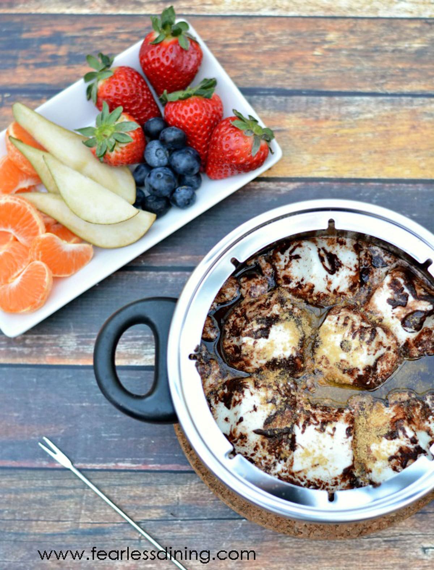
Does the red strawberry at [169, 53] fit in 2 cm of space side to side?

No

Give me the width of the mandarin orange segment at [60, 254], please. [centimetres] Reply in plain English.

That'd be about 2.3 cm.

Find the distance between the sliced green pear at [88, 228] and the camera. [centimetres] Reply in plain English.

About 53.7 cm from the camera.

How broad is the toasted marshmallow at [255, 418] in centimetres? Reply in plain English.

About 4.2 cm.

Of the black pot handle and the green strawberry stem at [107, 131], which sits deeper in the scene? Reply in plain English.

The green strawberry stem, I'd say.

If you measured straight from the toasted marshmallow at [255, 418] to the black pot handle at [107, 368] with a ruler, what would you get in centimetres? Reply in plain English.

approx 8.5 cm

